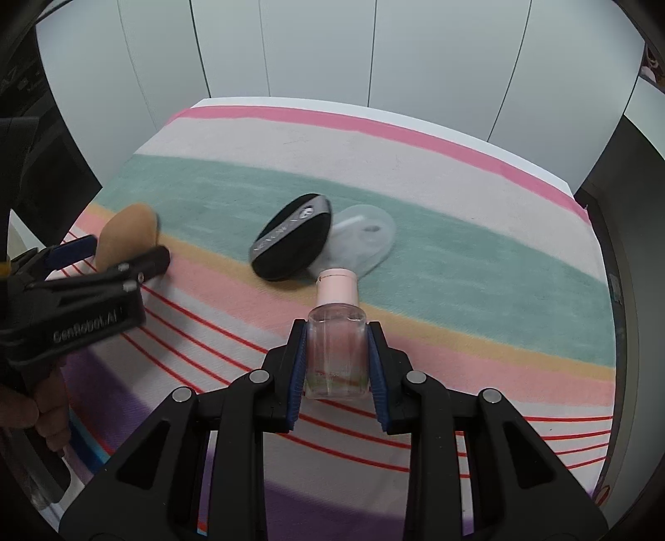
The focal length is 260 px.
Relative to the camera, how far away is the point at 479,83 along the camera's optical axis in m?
0.572

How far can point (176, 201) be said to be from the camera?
177 mm

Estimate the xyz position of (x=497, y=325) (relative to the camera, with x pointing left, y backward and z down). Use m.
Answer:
(-0.098, -0.126, 0.038)

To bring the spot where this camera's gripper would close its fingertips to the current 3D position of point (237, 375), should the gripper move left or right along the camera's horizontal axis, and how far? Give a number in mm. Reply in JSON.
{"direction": "left", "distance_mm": 49}

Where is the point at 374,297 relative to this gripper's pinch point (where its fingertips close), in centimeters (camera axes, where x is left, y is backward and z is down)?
(-2.2, -0.7, -1.7)

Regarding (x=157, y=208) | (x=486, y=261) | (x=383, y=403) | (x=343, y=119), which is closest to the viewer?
(x=383, y=403)

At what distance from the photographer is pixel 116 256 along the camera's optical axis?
131 millimetres

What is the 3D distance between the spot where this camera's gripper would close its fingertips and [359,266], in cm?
4.1

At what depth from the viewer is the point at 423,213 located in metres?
0.168

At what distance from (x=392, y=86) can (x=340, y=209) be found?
845mm

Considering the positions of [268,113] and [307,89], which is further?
[307,89]

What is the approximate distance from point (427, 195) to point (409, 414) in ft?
0.512

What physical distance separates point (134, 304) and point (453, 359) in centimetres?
15.8

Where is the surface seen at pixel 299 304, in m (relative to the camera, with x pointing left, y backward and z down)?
(0.018, -0.135, 0.023)

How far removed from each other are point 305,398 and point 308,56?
1069 mm

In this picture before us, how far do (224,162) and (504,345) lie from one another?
9.91 inches

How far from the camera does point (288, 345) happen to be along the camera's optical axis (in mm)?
94

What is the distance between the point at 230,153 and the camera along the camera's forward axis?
0.207 metres

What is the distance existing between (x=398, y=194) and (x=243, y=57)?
1.168 metres

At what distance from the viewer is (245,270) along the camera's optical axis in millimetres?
145

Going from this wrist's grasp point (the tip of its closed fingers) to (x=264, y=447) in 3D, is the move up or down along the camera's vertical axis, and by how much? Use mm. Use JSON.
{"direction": "down", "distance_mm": 52}

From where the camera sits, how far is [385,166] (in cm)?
19.4

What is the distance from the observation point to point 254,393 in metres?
0.068

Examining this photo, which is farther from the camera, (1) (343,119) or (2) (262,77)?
(2) (262,77)

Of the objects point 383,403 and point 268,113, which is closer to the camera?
point 383,403

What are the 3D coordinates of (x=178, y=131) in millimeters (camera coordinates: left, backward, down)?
(189, -243, -160)

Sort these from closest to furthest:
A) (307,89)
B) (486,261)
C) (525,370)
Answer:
1. (525,370)
2. (486,261)
3. (307,89)
